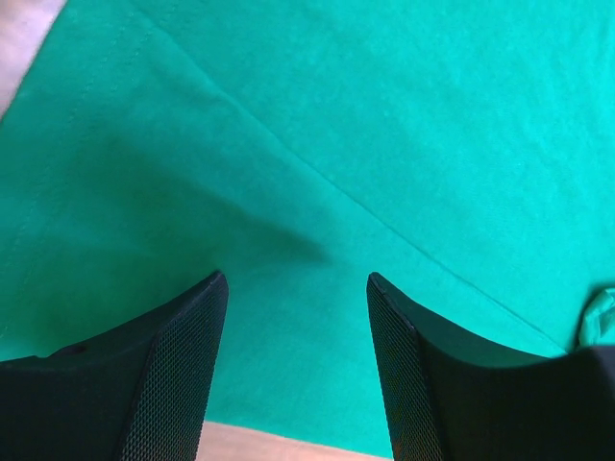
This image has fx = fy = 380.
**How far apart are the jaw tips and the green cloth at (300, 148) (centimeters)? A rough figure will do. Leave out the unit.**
5

